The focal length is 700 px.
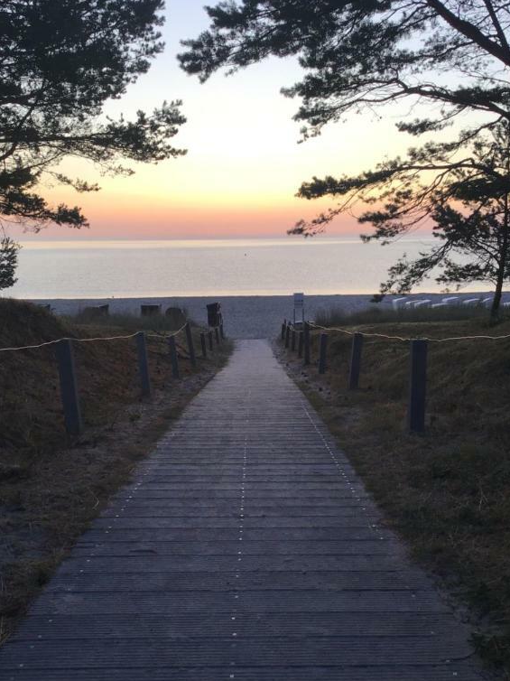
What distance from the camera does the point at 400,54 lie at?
12444 millimetres

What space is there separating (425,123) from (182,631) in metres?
13.2

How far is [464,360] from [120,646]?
290 inches

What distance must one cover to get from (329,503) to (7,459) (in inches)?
121

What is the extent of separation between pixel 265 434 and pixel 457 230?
9.24m

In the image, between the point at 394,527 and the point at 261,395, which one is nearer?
the point at 394,527

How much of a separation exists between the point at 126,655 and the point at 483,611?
68.8 inches

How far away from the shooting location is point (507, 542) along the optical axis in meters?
4.23

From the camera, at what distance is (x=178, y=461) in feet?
21.8

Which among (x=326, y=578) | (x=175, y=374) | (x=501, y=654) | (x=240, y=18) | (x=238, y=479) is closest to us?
(x=501, y=654)

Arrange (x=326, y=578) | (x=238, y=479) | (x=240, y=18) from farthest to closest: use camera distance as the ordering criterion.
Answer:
1. (x=240, y=18)
2. (x=238, y=479)
3. (x=326, y=578)

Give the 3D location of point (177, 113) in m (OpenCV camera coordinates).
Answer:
(-1.80, -5.24, 16.25)

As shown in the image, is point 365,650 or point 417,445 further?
point 417,445

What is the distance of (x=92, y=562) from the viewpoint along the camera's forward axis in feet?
13.3

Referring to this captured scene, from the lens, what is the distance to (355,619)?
335cm

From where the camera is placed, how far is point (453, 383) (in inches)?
345

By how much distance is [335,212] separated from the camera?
46.2 ft

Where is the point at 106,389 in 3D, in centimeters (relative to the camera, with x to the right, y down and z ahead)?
(-228, 76, 1066)

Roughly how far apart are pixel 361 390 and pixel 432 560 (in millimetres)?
7095

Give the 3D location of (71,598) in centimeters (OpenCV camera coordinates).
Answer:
(-95, 134, 357)

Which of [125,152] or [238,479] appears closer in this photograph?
[238,479]

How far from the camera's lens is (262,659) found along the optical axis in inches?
117

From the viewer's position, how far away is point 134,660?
296 cm
